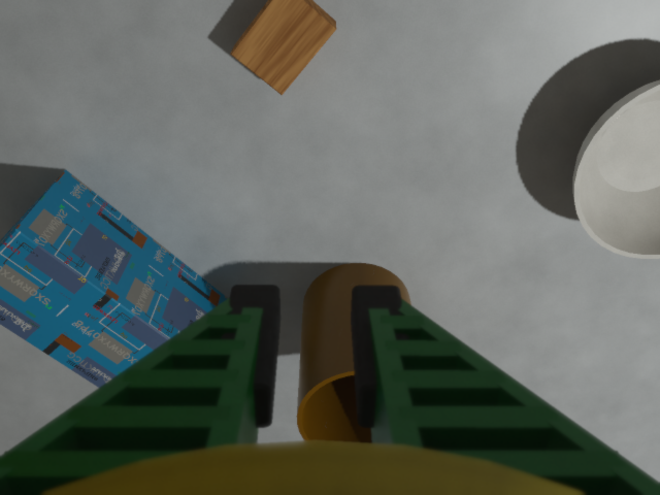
1. How far across, left or right, is the box at [94, 284] from the jaws in m?
0.131 meters to the left.
2. Which is closer, the spot at [2, 170] or the block at [284, 40], to the gripper fingertips?
The block at [284, 40].
3. Quick check: fingertips to the box at [94, 284], along the approach axis, how far in m?
0.203 meters.
4. Would the gripper have to move left or right to meet the spot at [503, 89]?
Right.
5. Can you tell how far the spot at [503, 89] is from the camera in m?
0.372 meters.
6. distance from fingertips to the spot at [328, 306] in m?
0.296 meters.
